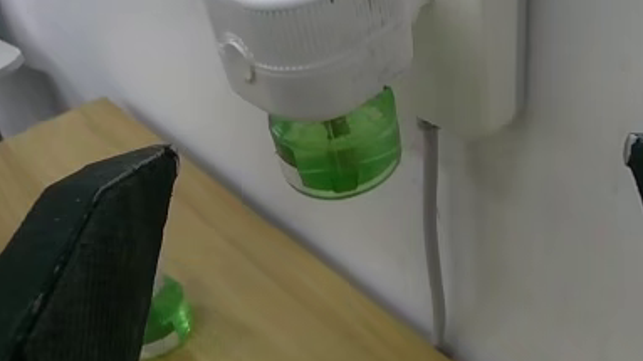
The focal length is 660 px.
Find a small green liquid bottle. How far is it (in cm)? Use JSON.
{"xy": [168, 329], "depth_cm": 40.5}
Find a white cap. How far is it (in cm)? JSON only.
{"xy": [313, 2], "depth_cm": 17.0}
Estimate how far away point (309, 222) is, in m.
0.487
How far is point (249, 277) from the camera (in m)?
0.457
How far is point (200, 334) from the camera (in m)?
0.420
